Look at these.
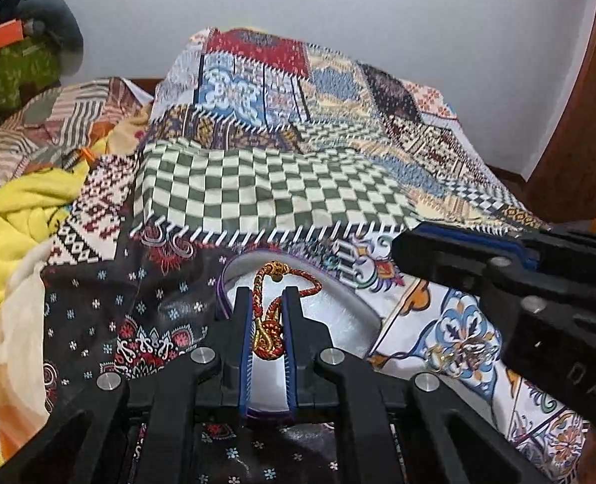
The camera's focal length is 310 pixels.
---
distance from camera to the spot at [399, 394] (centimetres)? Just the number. 7.1
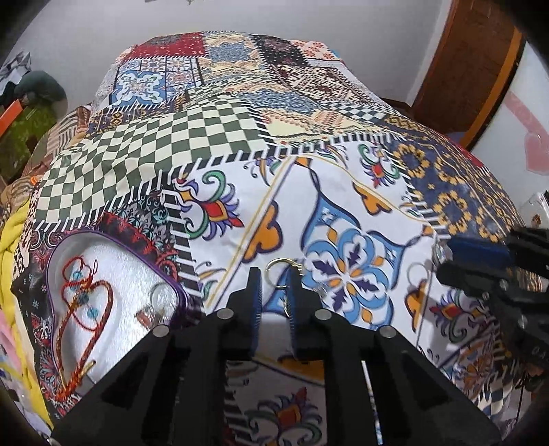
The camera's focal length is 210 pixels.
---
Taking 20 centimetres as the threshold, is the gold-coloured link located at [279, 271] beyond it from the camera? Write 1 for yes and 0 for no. 0
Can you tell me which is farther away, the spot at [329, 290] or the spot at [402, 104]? spot at [402, 104]
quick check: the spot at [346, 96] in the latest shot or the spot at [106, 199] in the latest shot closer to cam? spot at [106, 199] in the latest shot
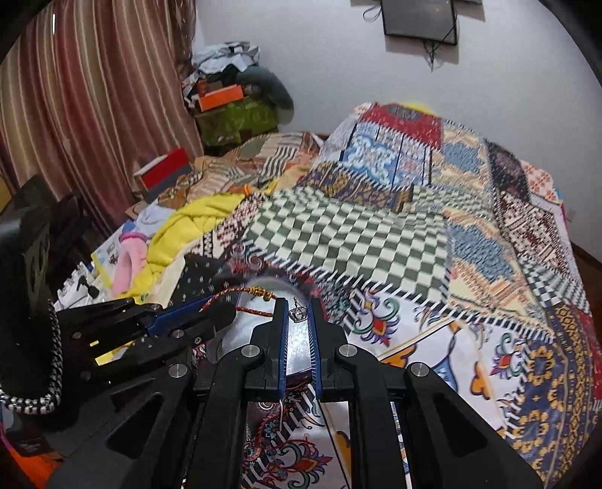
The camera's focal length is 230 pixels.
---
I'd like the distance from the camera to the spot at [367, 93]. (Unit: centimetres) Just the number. 113.7
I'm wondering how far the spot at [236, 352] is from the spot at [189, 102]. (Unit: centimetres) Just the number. 177.5
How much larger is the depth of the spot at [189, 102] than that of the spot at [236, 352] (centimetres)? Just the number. 121.7
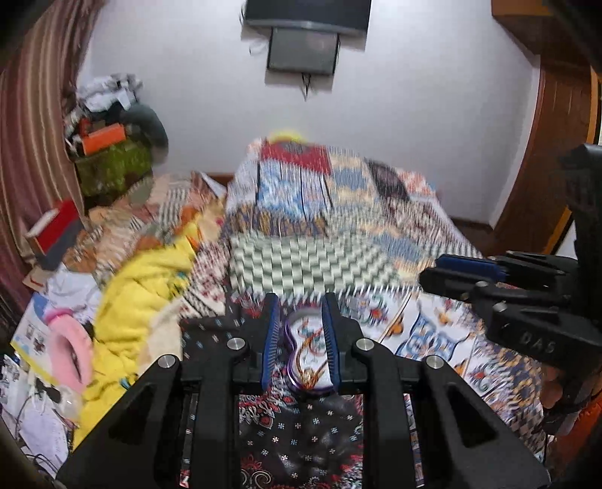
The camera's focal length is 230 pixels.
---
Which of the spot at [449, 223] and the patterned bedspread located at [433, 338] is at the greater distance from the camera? spot at [449, 223]
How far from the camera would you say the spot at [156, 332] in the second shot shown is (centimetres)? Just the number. 6.3
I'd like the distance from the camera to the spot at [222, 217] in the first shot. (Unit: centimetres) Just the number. 24.0
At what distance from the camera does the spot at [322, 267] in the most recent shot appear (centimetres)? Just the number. 34.1
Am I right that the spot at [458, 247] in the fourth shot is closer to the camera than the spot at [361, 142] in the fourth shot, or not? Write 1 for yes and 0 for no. 1
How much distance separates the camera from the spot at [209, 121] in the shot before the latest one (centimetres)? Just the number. 135.2
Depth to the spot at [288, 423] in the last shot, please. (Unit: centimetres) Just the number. 17.6
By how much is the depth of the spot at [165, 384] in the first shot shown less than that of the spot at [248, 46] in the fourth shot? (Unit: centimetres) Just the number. 92.9
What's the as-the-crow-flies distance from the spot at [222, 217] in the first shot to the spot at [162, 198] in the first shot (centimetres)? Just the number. 5.1
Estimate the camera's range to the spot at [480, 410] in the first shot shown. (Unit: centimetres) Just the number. 17.2
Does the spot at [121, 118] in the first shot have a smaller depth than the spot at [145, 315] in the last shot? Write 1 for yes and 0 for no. 0
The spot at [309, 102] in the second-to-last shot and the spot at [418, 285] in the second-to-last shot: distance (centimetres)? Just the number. 158.6
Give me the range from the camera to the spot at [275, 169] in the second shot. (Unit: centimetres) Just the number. 14.1
